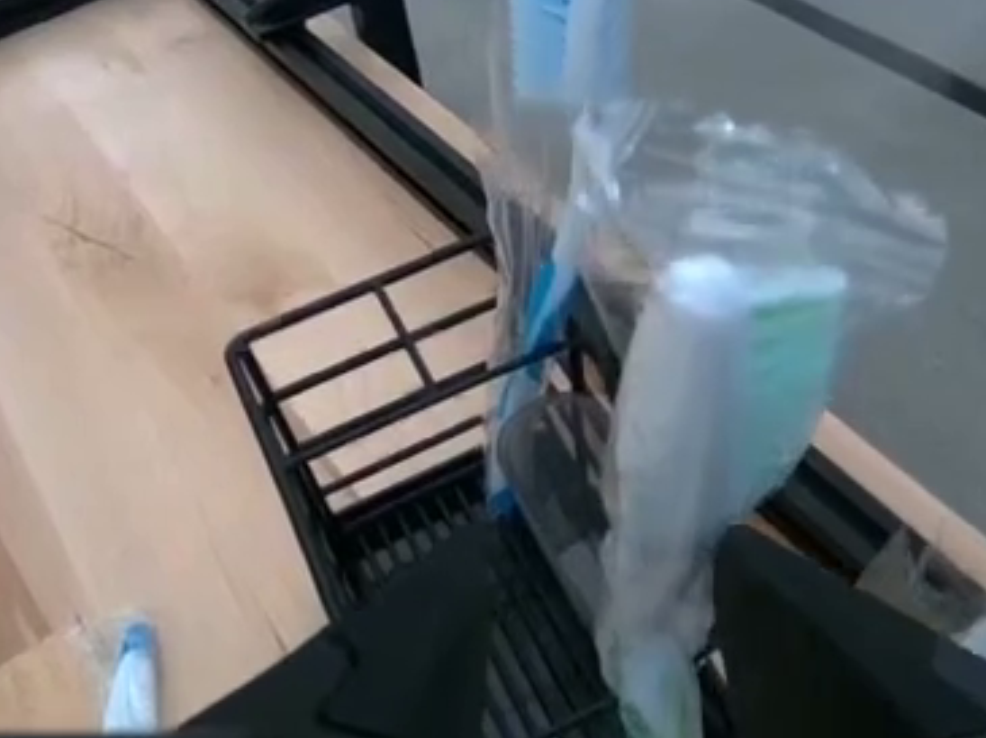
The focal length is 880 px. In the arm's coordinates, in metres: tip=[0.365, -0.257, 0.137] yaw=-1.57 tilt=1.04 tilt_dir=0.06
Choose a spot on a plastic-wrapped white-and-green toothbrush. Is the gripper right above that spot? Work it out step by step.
Plastic-wrapped white-and-green toothbrush: pixel (695, 406)
Spot straight below the gripper: (604, 556)
Gap right in the picture ≈ 0.010 m
Gap up in the picture ≈ 0.007 m
Picture right, in the arm's axes = (cos(yaw), sin(yaw)) = (cos(-1.57), sin(-1.57)) = (0.001, -1.000)
Picture up, in the arm's axes = (-sin(yaw), cos(yaw)) = (1.000, 0.001)
Move = gap right × picture right + gap up × picture up = 0.010 × (0.001, -1.000) + 0.007 × (1.000, 0.001) = (0.007, -0.010) m
Target = tip + move = (0.365, -0.257) + (0.007, -0.010) = (0.372, -0.267) m
Distance to move = √(0.007² + (-0.010)²) = 0.012 m
Lined up (within 0.02 m)? 0.012 < 0.02, so yes
